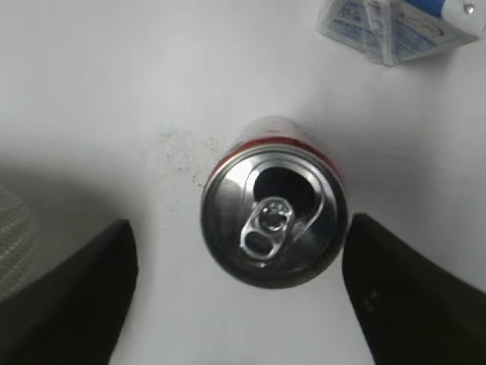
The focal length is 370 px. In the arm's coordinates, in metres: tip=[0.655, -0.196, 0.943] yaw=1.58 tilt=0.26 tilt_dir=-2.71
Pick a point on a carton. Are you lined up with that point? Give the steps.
Carton: pixel (395, 26)
Going straight down, the gripper lands at: (244, 230)
Gap right in the picture ≈ 0.068 m
Gap up in the picture ≈ 0.080 m
Picture right, in the arm's axes = (cos(yaw), sin(yaw)) = (cos(1.58), sin(1.58)) = (-0.009, 1.000)
Picture up, in the arm's axes = (-sin(yaw), cos(yaw)) = (-1.000, -0.009)
Move = gap right * picture right + gap up * picture up = 0.068 * (-0.009, 1.000) + 0.080 * (-1.000, -0.009) = (-0.081, 0.067) m
Goal = tip + move = (0.655, -0.196) + (-0.081, 0.067) = (0.574, -0.129) m
Length of the move = sqrt((-0.081)^2 + 0.067^2) = 0.105 m
Lined up (within 0.02 m)? 0.105 >= 0.02, so no
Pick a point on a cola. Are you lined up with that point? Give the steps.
Cola: pixel (275, 220)
Going straight down, the gripper lands at: (244, 230)
Gap right in the picture ≈ 0.011 m
Gap up in the picture ≈ 0.003 m
Picture right, in the arm's axes = (cos(yaw), sin(yaw)) = (cos(1.58), sin(1.58)) = (-0.009, 1.000)
Picture up, in the arm's axes = (-sin(yaw), cos(yaw)) = (-1.000, -0.009)
Move = gap right * picture right + gap up * picture up = 0.011 * (-0.009, 1.000) + 0.003 * (-1.000, -0.009) = (-0.003, 0.011) m
Goal = tip + move = (0.655, -0.196) + (-0.003, 0.011) = (0.652, -0.185) m
Length of the move = sqrt((-0.003)^2 + 0.011^2) = 0.011 m
Lined up (within 0.02 m)? 0.011 < 0.02, so yes
